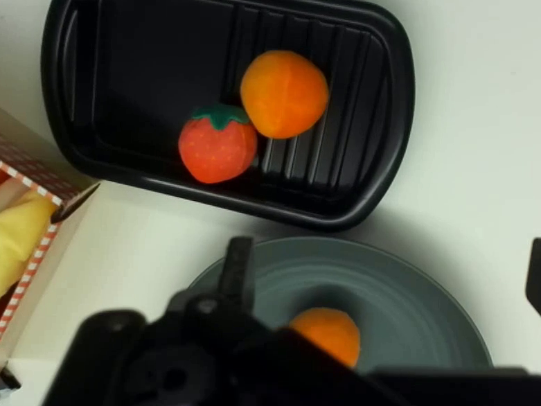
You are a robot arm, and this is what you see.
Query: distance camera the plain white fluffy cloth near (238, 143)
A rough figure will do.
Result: Not visible.
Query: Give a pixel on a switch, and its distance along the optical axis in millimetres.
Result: No switch in view.
